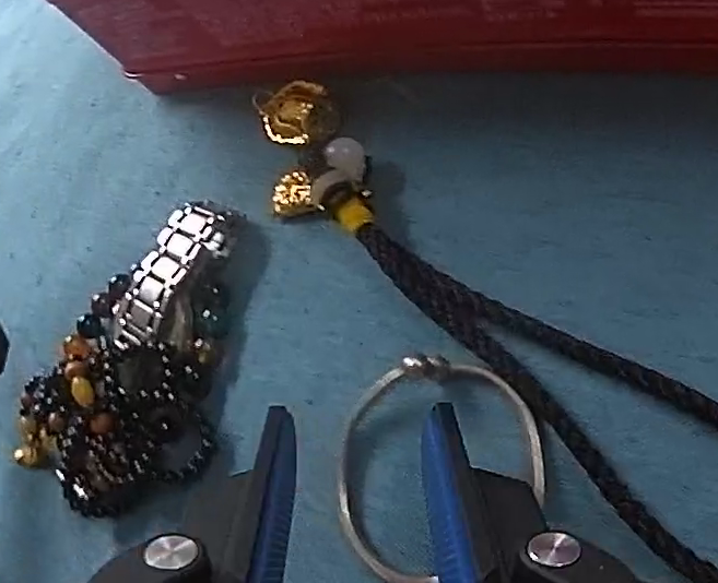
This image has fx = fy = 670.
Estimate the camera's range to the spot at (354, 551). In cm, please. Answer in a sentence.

The spot at (354, 551) has a depth from the camera of 14 centimeters.

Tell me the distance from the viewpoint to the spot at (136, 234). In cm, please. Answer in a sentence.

The spot at (136, 234) appears at a camera distance of 20 centimeters.

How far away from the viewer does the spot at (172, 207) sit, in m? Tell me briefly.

The spot at (172, 207) is at a depth of 0.20 meters.

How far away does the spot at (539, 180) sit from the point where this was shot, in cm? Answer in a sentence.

In camera coordinates, the spot at (539, 180) has a depth of 15 centimeters.

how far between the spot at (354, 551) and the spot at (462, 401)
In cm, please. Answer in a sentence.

The actual distance between the spot at (354, 551) and the spot at (462, 401) is close to 4 centimeters.

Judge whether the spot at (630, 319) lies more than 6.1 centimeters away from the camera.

yes

